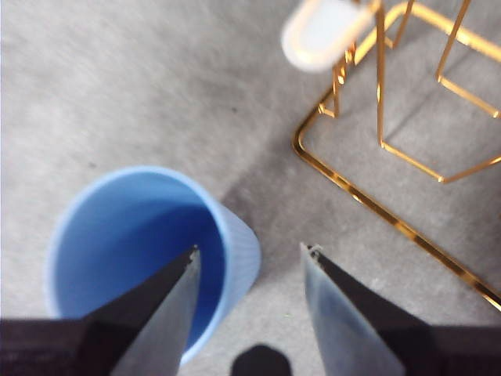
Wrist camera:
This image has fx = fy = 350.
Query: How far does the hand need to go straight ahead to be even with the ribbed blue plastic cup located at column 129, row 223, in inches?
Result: 1.9 in from the fingertips.
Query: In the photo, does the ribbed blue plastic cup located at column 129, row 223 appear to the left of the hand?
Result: yes
